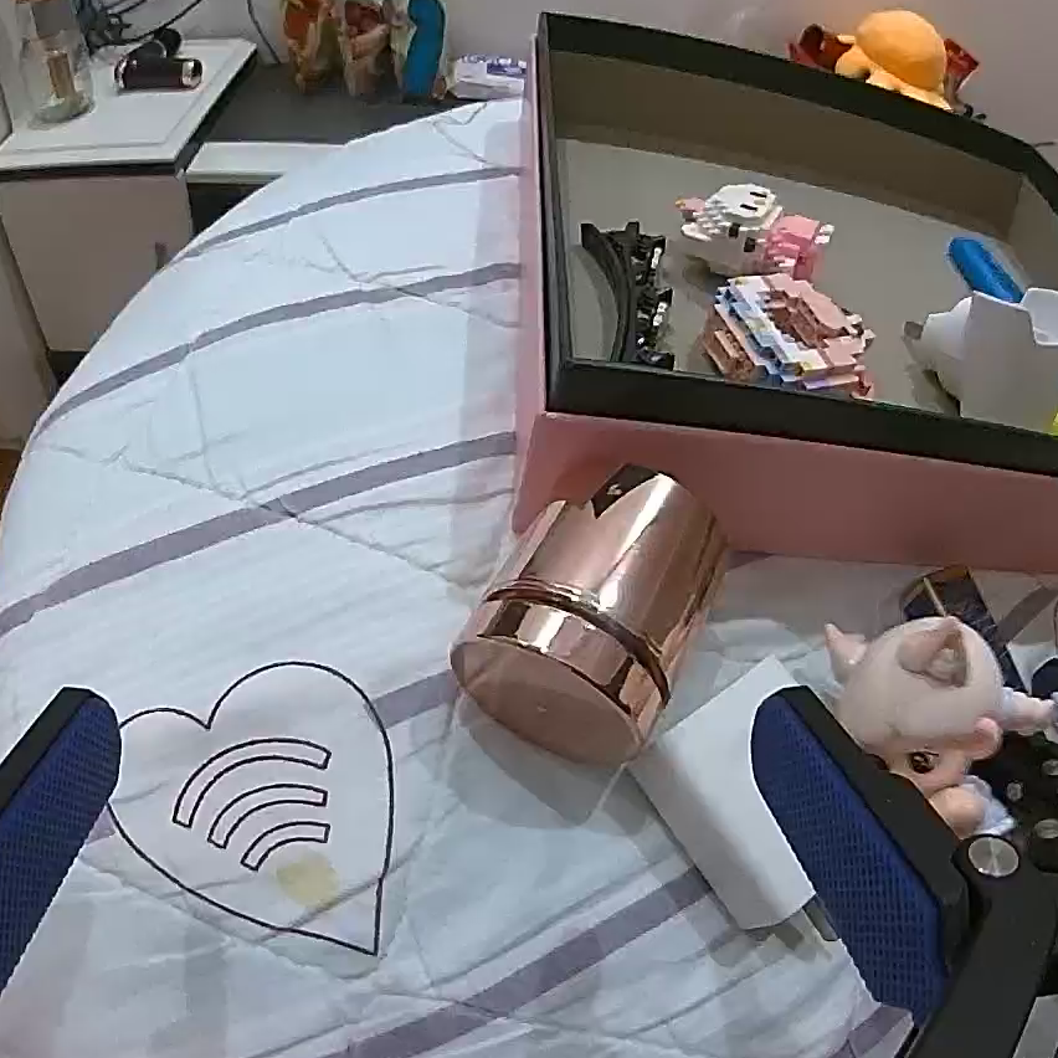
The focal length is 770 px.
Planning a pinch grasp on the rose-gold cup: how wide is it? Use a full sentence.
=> From the image, the width of the rose-gold cup is estimated at 0.041 m.
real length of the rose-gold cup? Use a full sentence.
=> The overall length of the rose-gold cup works out to 0.065 m.
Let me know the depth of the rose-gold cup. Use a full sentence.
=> In this image, the depth of the rose-gold cup is roughly 0.139 m.
